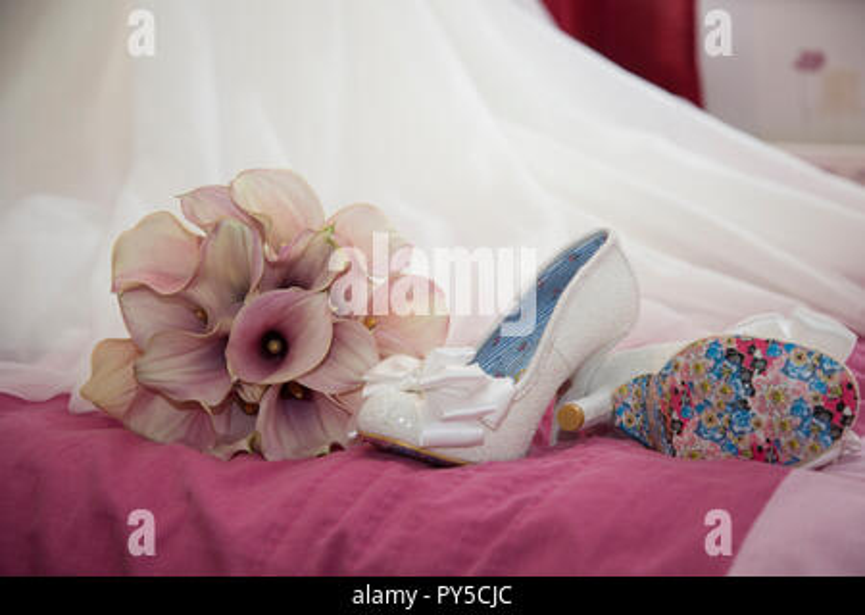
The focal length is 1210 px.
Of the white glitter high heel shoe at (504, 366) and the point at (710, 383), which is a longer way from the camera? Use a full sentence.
Of the white glitter high heel shoe at (504, 366) and the point at (710, 383), the more distant from the viewpoint is the white glitter high heel shoe at (504, 366).
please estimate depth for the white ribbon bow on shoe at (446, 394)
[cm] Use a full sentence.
In this image, the depth of the white ribbon bow on shoe at (446, 394) is roughly 78.2 centimetres.
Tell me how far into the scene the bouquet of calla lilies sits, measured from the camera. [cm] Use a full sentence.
The distance between the lens and the bouquet of calla lilies is 80.3 centimetres.
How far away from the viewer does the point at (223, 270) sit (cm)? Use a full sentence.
Looking through the camera, the point at (223, 270) is about 82.1 centimetres away.
